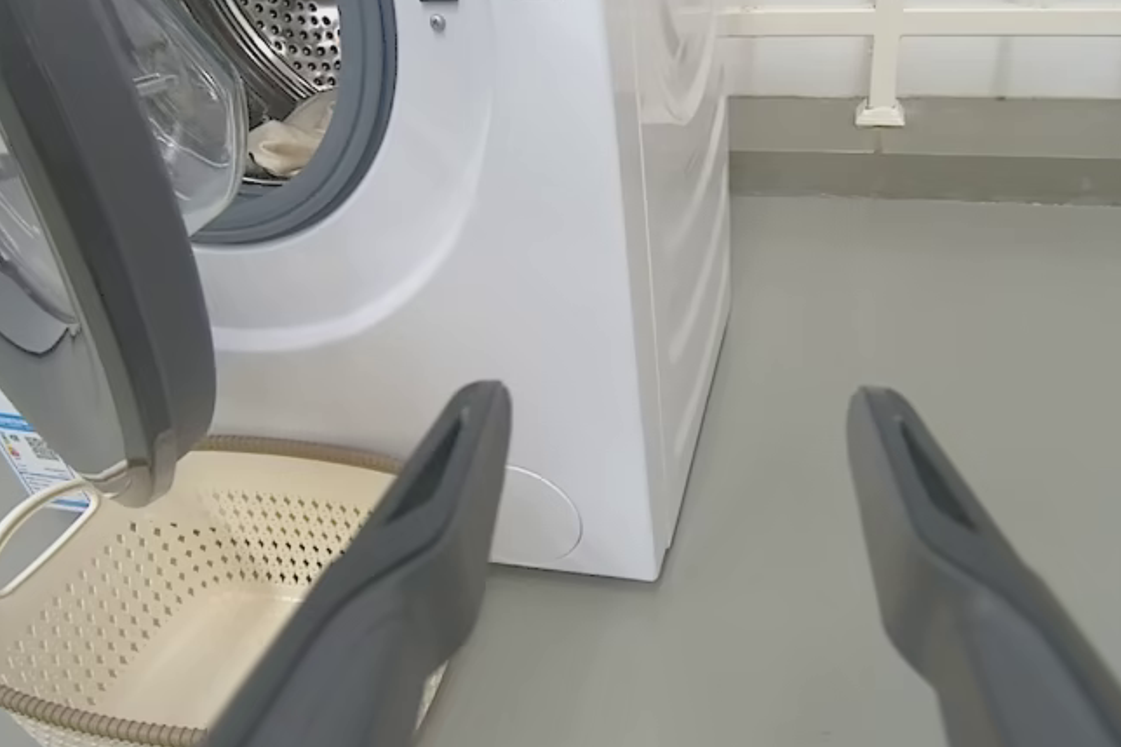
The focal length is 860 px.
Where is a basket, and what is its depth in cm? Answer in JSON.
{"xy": [115, 641], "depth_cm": 59.3}
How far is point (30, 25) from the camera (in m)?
0.24
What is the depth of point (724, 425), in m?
0.79
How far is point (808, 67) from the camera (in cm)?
122.0
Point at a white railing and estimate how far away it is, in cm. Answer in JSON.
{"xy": [888, 20], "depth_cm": 109.7}
